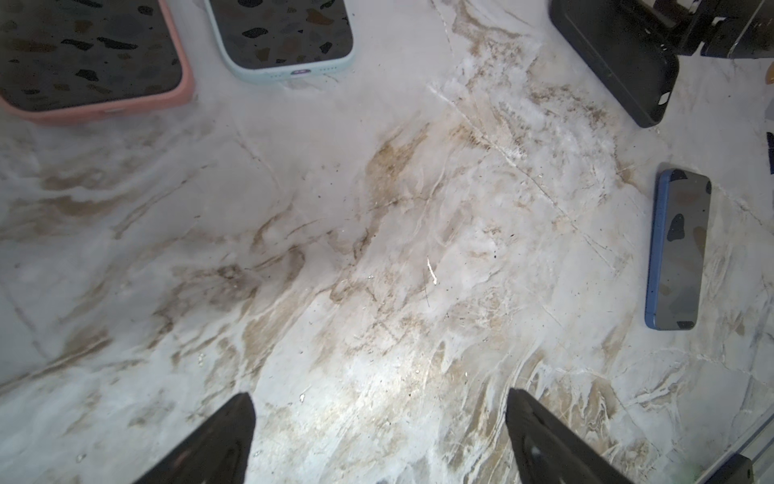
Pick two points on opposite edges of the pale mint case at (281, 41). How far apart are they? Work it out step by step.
True size: about 7.1 cm
Edges: (217, 41), (353, 41)
Apparent size = 353 - 217 = 136 px
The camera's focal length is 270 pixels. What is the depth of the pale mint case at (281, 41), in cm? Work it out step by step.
Distance from the camera = focal length * true size / apparent size = 270 * 7.1 / 136 = 14.1 cm
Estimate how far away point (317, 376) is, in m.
0.166
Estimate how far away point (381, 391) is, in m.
0.180
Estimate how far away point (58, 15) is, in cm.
11.8
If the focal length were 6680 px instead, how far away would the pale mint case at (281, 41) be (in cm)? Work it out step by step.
Distance from the camera = focal length * true size / apparent size = 6680 * 7.1 / 136 = 348.7 cm
